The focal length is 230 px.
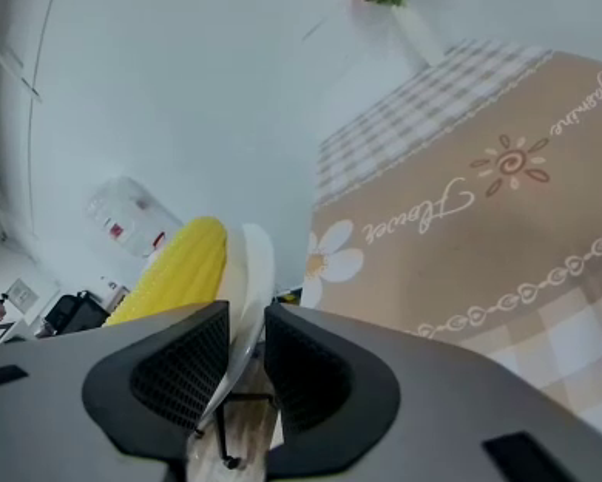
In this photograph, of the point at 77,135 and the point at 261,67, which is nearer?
the point at 261,67

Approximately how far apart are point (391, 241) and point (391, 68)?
599 mm

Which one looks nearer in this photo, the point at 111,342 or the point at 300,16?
the point at 111,342

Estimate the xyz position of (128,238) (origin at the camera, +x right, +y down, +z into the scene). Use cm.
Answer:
(-89.1, 2.5, 103.4)

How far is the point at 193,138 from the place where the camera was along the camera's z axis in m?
0.83

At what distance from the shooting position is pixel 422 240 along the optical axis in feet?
0.98

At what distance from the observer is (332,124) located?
2.449 feet

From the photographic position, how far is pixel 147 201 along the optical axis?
112.6 cm

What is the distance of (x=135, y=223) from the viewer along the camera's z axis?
1.05 metres

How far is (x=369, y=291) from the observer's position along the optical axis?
0.31 meters

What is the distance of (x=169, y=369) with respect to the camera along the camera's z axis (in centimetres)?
7.1

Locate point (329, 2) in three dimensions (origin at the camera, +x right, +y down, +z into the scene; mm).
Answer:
(121, -663, 464)

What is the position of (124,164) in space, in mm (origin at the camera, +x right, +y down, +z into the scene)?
(-930, -374, 968)

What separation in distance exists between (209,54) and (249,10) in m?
0.21

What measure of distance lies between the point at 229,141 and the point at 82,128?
911 mm

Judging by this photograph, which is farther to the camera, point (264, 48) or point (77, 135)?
point (77, 135)

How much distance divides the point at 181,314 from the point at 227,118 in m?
0.85

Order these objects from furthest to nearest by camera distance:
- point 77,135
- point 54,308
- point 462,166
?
point 54,308 → point 77,135 → point 462,166

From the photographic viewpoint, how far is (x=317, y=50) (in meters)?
0.57

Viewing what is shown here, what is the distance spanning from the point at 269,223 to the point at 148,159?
2.233 feet

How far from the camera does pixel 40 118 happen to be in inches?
30.20

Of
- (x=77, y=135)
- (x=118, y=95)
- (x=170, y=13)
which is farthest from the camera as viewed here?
(x=77, y=135)

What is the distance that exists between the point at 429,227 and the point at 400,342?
25.8 centimetres
